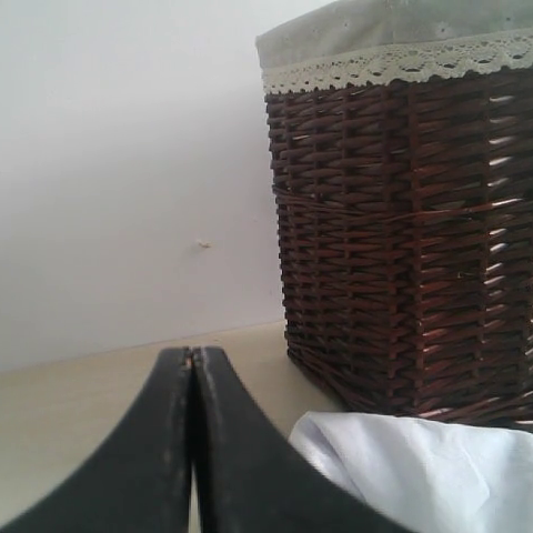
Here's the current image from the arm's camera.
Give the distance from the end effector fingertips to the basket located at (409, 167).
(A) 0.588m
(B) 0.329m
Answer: B
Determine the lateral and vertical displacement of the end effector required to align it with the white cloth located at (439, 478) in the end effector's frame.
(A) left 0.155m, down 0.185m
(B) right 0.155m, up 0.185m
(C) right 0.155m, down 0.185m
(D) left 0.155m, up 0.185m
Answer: C
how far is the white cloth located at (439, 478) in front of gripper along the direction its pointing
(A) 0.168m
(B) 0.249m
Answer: A
